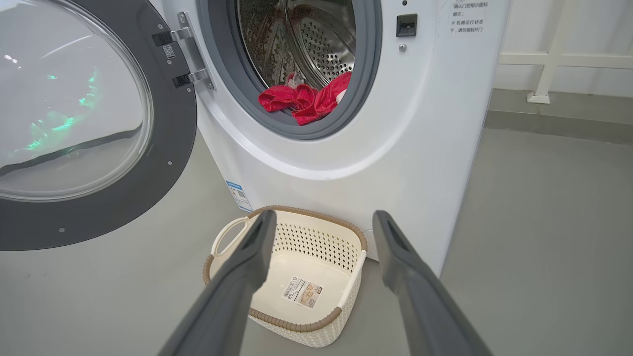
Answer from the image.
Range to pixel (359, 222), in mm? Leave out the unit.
500
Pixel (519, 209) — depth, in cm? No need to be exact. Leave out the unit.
63
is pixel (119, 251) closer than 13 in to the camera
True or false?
false
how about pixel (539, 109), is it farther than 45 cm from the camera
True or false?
true
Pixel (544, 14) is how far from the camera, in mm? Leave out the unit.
807
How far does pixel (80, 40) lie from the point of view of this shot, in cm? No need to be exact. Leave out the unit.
34
